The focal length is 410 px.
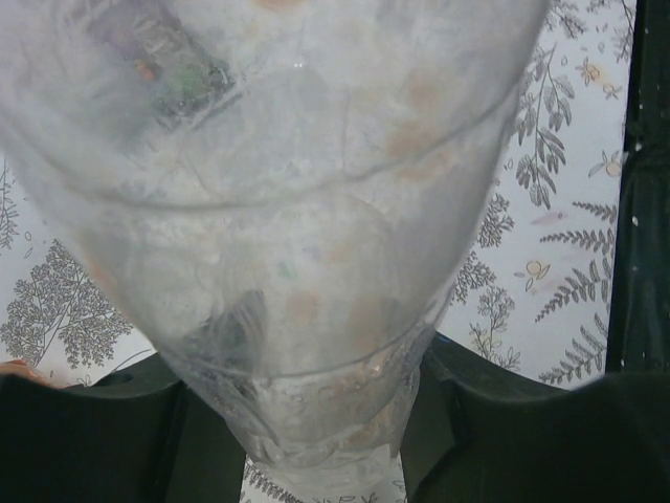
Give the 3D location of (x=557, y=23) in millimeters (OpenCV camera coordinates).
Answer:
(145, -146, 255)

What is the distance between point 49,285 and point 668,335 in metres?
0.349

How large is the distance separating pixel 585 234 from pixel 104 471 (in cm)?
23.6

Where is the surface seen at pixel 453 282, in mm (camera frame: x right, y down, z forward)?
(69, 15, 224)

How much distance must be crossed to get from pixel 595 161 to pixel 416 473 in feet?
0.680

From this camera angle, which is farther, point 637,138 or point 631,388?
point 637,138

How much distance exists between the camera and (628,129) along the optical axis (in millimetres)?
230

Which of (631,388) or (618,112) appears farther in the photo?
(618,112)

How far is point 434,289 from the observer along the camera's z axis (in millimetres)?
224

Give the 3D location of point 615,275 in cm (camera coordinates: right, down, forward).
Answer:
(15.0, 1.0, 21.1)

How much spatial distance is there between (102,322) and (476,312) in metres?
0.215

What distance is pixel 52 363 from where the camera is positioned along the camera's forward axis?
0.242 m

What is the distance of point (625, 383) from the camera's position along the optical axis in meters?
0.037

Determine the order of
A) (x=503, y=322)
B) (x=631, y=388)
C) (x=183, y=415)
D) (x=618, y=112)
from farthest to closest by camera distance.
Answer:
(x=618, y=112)
(x=503, y=322)
(x=183, y=415)
(x=631, y=388)

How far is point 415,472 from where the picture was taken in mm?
104

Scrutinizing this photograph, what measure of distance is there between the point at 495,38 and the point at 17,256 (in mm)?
336

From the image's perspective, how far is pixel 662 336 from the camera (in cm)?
20.0

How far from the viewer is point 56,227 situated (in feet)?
0.882

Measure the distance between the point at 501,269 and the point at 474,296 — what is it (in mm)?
21

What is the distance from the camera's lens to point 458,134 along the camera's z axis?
0.237 metres

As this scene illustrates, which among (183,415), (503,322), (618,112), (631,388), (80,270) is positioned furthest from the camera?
(80,270)

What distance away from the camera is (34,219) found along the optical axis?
27.4 cm

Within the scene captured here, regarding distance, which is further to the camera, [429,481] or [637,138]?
[637,138]
